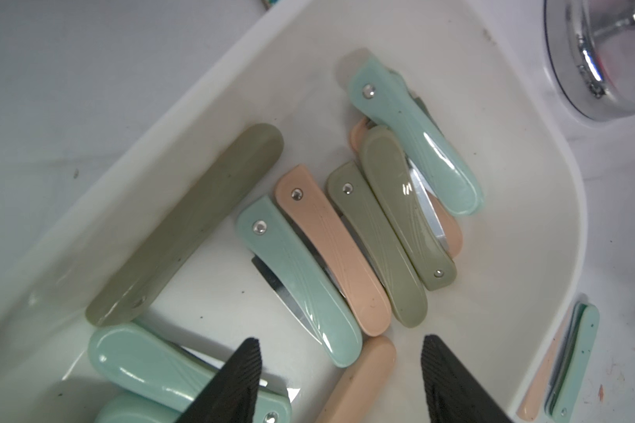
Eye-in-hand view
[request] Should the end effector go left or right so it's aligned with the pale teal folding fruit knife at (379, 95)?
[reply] Right
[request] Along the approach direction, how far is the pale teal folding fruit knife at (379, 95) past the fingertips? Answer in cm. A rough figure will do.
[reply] 8 cm
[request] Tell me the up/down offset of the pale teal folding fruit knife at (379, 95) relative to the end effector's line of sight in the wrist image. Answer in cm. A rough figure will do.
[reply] Up 7 cm
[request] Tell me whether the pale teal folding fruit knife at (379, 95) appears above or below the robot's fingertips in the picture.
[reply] Above
